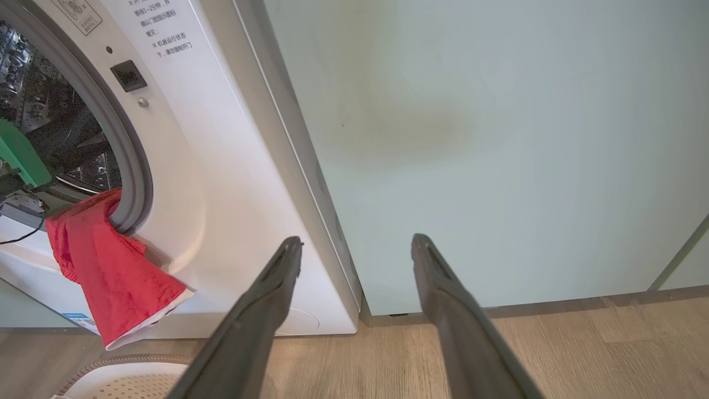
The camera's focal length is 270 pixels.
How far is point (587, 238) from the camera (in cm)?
30.6
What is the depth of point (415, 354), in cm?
46.3
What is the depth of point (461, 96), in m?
0.206
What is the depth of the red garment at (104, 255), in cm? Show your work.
True span ~ 18.9 cm
Opposite edges: (72, 206), (146, 318)
Span in the image = sqrt((146 - 72)**2 + (318 - 206)**2) = 134 px
Distance = focal length * true span / span in the image = 270 * 18.9 / 134 = 38.1 cm
